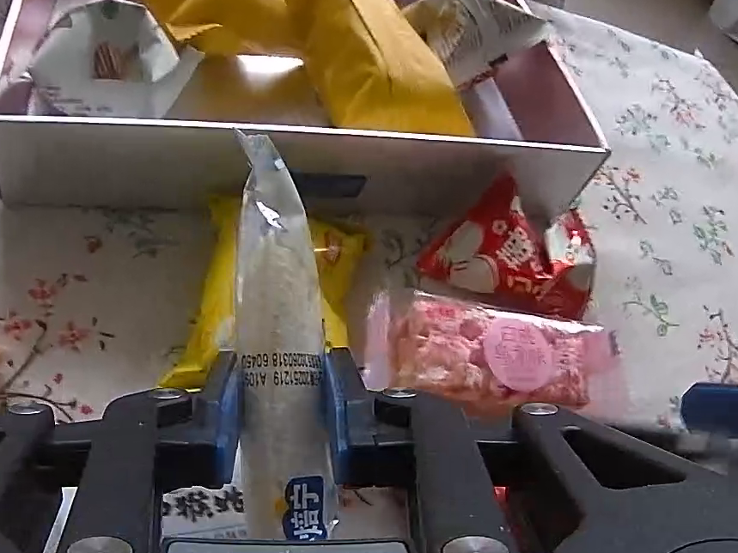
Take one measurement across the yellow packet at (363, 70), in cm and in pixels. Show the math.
Actual size ~ 5.3 cm
Edges: (317, 91), (426, 42)
Size in the image = sqrt((426 - 317)**2 + (91 - 42)**2) = 120 px
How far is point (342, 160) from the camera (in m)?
0.232
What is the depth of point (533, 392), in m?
0.195
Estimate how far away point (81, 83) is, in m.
0.227
